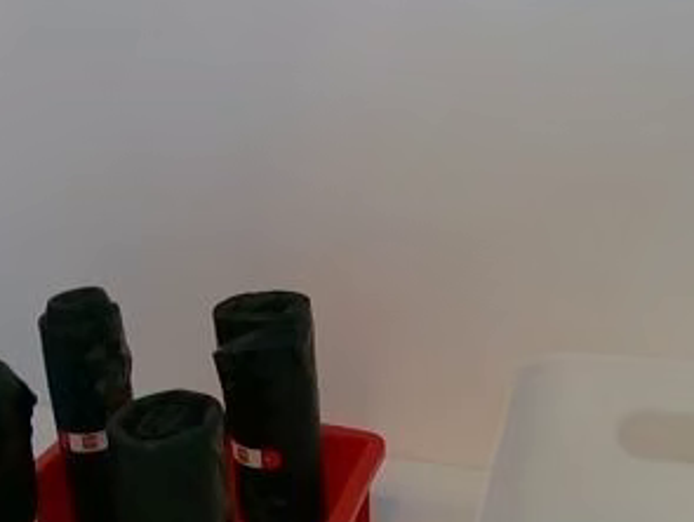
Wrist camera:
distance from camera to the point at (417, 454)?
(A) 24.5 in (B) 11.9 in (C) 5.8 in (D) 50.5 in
A

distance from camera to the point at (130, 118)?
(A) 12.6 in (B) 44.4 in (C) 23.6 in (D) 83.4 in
C

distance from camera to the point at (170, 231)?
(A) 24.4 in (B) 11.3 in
A

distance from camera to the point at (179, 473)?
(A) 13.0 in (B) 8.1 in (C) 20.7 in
A

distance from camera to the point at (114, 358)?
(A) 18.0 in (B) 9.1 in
A

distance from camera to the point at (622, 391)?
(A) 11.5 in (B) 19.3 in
B

